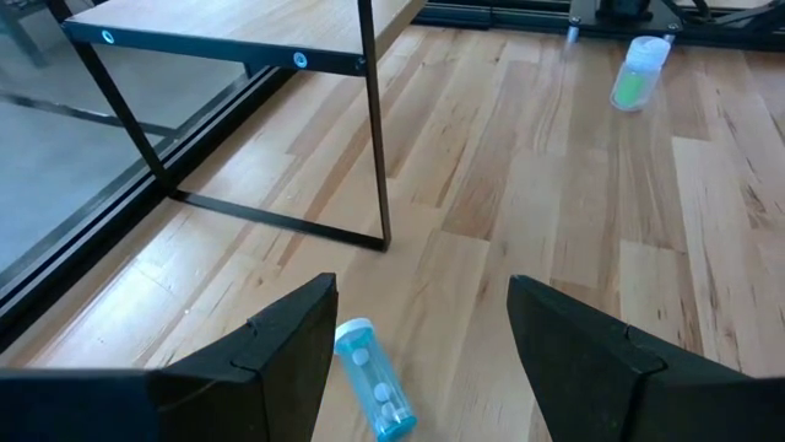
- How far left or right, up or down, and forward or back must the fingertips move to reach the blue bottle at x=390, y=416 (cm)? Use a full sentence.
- The hand-frame displacement from the fingertips to the blue bottle at x=390, y=416 is 1.3 centimetres to the left, 10.3 centimetres down and 5.7 centimetres forward.
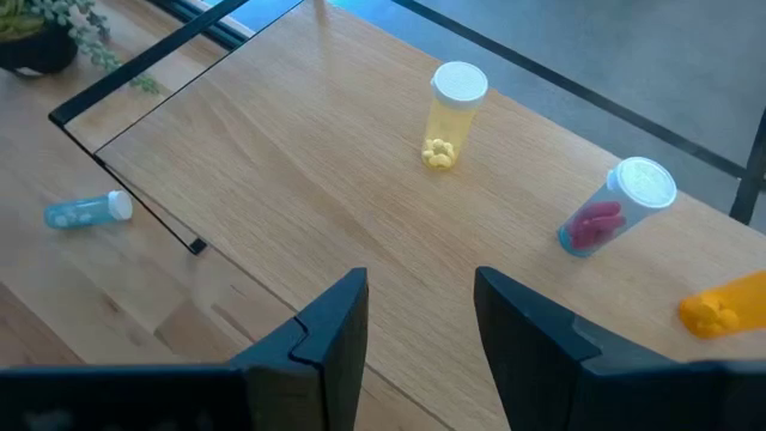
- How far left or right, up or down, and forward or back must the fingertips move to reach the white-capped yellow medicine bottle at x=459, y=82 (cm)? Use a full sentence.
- The hand-frame displacement from the fingertips to the white-capped yellow medicine bottle at x=459, y=82 is 2.2 centimetres to the right, 5.1 centimetres up and 10.2 centimetres forward.
